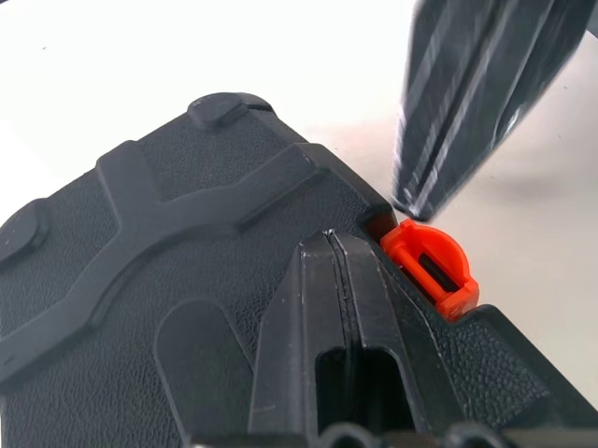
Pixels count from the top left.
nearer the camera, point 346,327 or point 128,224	point 346,327
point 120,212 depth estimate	0.14 m
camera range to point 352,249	0.08 m
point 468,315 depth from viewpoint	0.08 m
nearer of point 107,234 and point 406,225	point 406,225
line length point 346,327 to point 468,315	0.04 m
